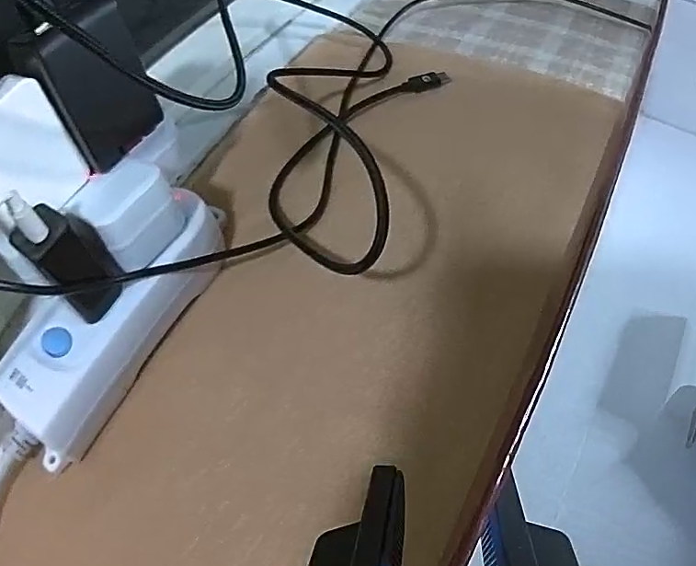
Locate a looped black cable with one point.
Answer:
(338, 167)

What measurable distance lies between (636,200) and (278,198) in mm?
170

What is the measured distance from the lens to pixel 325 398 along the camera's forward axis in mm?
207

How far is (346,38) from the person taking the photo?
1.127ft

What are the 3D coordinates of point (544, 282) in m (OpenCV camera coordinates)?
(0.081, -0.001, 0.223)

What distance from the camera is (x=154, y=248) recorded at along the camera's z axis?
0.217 meters

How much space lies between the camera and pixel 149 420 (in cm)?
21.2

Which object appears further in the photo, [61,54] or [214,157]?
[214,157]

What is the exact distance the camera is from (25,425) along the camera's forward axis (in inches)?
7.41

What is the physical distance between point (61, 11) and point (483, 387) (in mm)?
214

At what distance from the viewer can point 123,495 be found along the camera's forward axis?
0.195m

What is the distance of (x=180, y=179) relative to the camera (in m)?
0.285

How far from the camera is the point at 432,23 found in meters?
0.351

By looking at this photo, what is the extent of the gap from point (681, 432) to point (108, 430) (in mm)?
224

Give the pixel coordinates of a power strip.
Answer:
(94, 375)

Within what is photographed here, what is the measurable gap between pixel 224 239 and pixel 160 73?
126mm

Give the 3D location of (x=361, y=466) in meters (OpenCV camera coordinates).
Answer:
(0.004, 0.064, 0.191)

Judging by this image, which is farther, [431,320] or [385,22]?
[385,22]

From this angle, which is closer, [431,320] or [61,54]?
[61,54]
